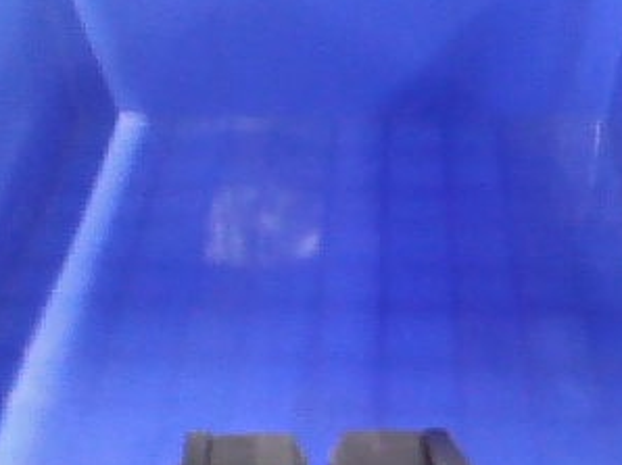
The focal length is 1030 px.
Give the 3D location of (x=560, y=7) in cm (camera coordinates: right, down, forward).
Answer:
(13.1, -11.9, 54.4)

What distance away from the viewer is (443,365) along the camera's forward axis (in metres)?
0.454

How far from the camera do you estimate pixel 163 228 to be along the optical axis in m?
0.534

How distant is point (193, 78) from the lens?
1.939 ft

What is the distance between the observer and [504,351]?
0.459m

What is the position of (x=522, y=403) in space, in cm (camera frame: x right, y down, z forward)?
(8.9, 7.2, 43.6)

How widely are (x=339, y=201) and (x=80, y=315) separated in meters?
0.147

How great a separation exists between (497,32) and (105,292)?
249mm

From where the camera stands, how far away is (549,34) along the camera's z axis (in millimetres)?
554

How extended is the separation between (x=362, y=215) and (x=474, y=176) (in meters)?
0.068

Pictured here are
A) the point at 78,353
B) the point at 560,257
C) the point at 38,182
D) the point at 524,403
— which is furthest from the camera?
the point at 38,182

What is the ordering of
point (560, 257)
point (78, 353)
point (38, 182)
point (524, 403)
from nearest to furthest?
point (524, 403), point (78, 353), point (560, 257), point (38, 182)

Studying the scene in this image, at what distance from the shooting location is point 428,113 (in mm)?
590

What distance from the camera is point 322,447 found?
0.423 meters

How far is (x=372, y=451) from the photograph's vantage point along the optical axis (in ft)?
0.356

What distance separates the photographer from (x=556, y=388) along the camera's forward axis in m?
0.441

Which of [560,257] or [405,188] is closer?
[560,257]

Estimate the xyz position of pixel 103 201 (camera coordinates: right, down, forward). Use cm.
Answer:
(-11.1, -1.7, 55.4)

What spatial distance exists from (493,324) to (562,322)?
31 millimetres

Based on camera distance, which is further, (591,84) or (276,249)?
(591,84)

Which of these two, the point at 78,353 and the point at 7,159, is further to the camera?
the point at 7,159

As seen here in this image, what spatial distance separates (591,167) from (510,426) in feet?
0.609

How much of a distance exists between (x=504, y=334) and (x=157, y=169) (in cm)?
21.8
